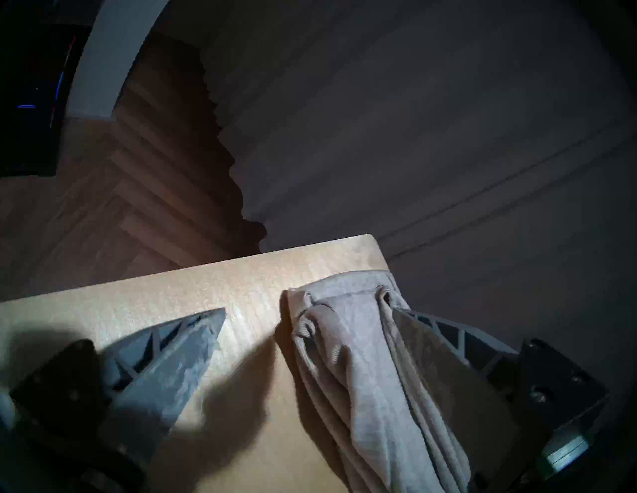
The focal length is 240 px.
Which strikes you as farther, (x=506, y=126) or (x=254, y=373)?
(x=506, y=126)

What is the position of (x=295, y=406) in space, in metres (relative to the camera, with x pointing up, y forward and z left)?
(-0.119, 0.168, 0.013)

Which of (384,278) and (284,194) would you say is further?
(284,194)

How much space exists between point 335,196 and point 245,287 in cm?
86.7

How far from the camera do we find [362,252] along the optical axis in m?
0.363

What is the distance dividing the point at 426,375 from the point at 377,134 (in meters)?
0.933

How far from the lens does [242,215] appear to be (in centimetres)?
128.9

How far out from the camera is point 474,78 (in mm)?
670

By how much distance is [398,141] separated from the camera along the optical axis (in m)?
0.835

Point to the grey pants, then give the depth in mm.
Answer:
(362, 372), 147 mm

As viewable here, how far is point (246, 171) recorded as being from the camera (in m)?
1.269

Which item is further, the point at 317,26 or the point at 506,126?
the point at 317,26

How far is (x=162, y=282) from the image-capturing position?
0.446ft

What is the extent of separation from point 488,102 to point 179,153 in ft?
4.212

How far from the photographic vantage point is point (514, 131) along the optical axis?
638mm

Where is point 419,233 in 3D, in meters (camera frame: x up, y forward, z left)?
(0.042, 0.843, -0.381)

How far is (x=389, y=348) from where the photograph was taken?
11.19 inches

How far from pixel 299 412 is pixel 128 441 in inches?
5.78
